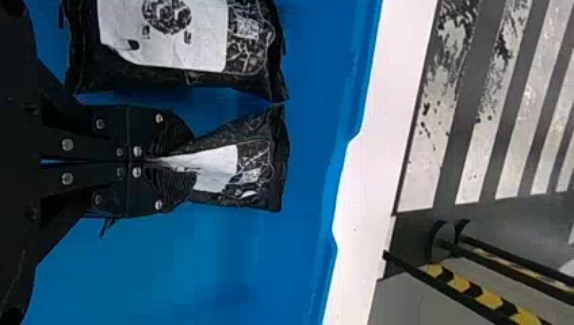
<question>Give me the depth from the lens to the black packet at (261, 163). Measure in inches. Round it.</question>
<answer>8 inches or so.</answer>
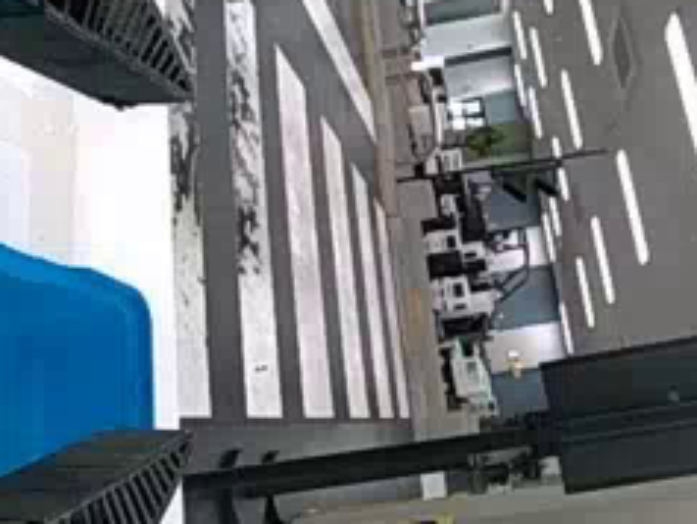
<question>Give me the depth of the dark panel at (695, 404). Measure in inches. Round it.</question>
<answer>57 inches or so.</answer>
